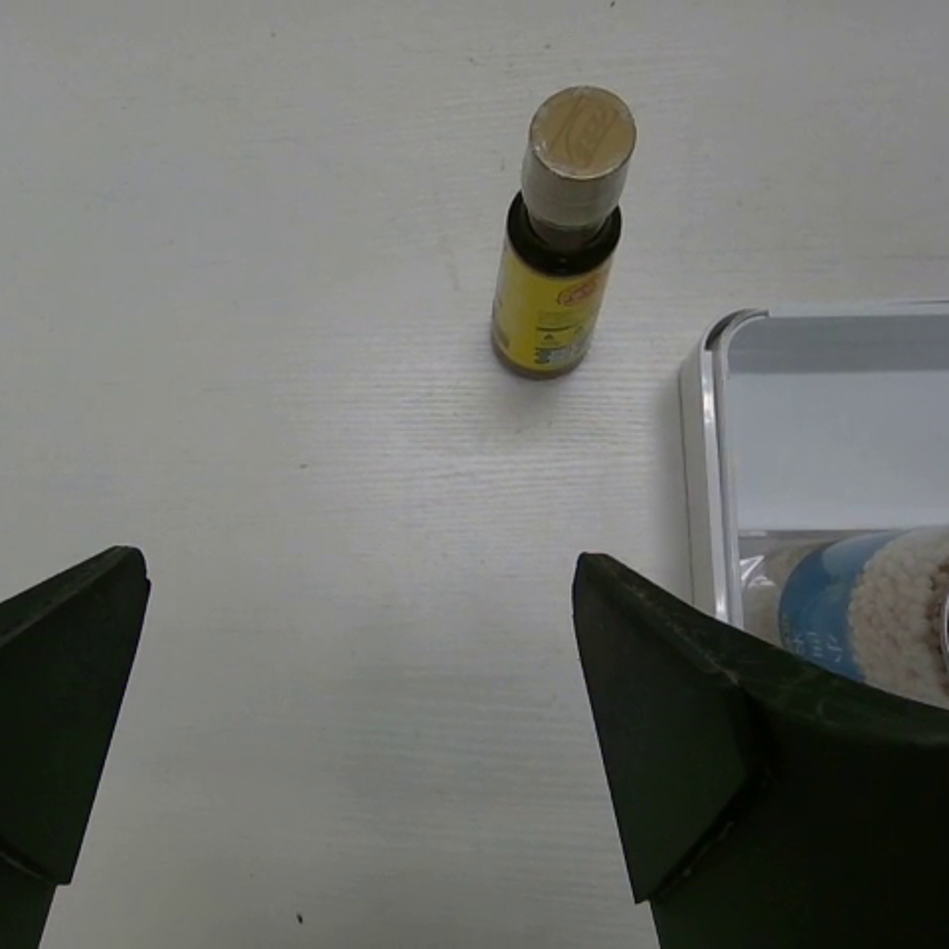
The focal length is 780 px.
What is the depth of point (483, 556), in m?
0.334
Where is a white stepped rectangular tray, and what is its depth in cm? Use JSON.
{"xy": [857, 416], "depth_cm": 32.0}
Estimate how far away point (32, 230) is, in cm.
39.0
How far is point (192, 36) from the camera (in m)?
0.399
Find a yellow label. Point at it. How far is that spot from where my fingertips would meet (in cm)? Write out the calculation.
Where the fingertips would meet: at (354, 569), depth: about 14.9 cm
Yellow label: at (544, 315), depth: about 27.5 cm
Ahead = object depth - fingertip depth = 27.5 - 14.9 = 12.6 cm
Right of the fingertips: about 6.3 cm
Down from the fingertips: about -7.6 cm
Total distance = sqrt(ahead^2 + right^2 + down^2) = sqrt(12.6^2 + 6.3^2 + (-7.6)^2) = 16.0 cm
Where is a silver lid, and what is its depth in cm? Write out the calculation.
Location: (580, 149)
Edge pixels: (528, 147), (627, 167)
Size in pixels = sqrt((627 - 528)^2 + (167 - 147)^2) = 101 px
Real size: about 2.6 cm
Distance from the camera = focal length * real size / size in pixels = 780 * 2.6 / 101 = 20.1 cm
